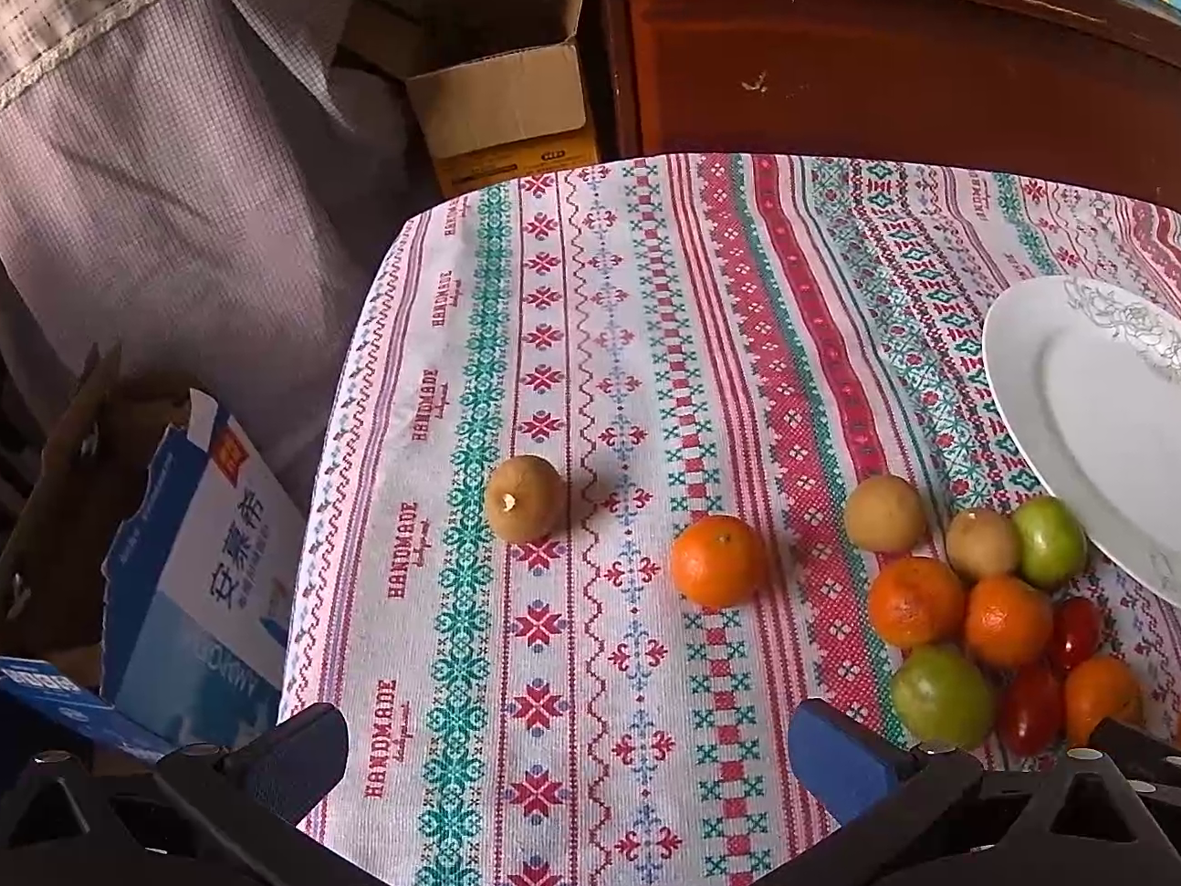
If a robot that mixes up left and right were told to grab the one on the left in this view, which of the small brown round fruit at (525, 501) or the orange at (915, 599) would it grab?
The orange.
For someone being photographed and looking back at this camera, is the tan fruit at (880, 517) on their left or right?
Left.
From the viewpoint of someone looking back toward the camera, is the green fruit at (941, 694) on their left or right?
Left.
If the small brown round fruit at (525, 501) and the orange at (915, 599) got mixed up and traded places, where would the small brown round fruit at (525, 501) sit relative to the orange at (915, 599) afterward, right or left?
Right.
